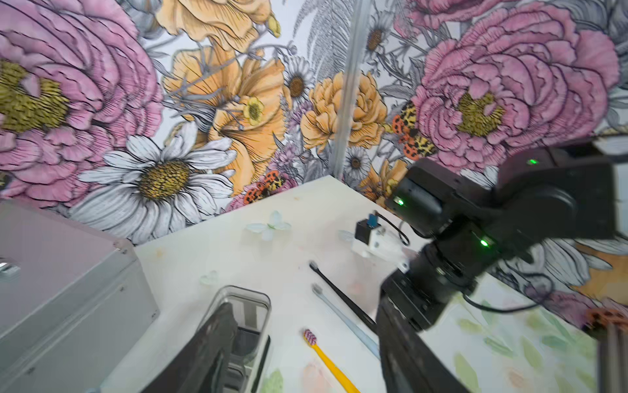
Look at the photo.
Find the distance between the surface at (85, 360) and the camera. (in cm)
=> 27.2
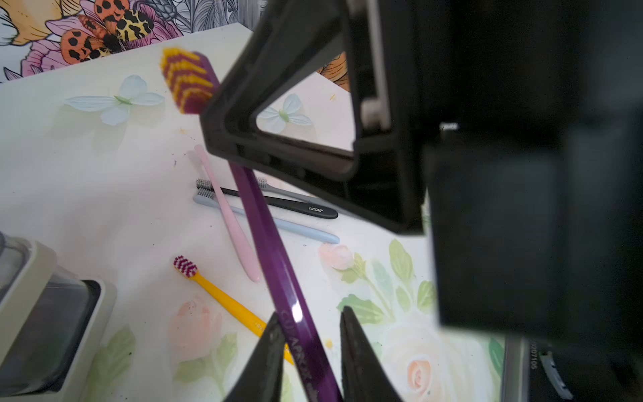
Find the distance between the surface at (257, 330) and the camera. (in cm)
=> 21.4
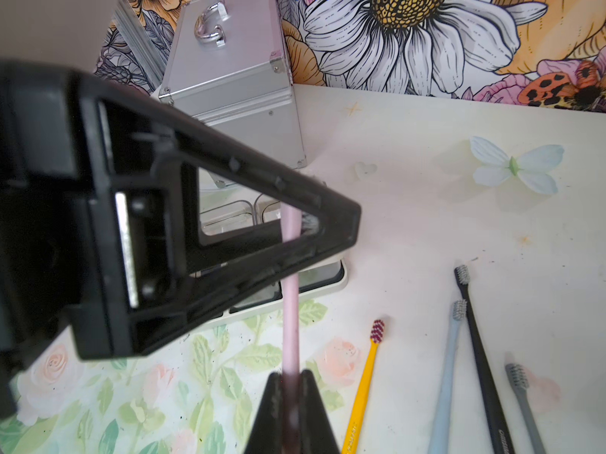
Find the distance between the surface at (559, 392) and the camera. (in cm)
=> 23.9
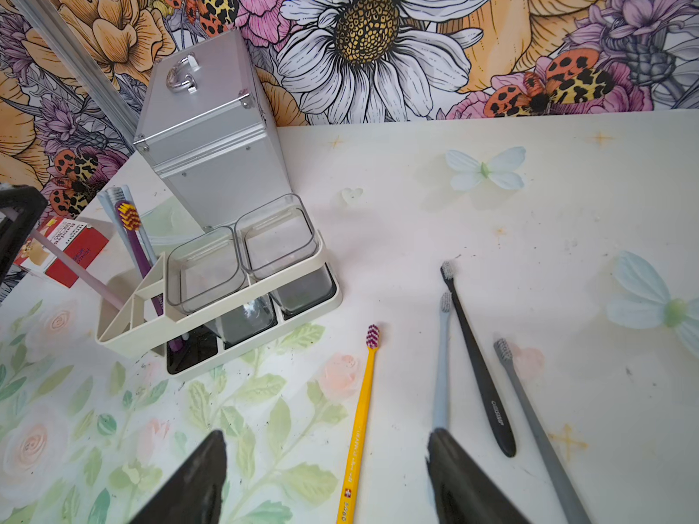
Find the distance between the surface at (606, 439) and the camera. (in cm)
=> 25.1
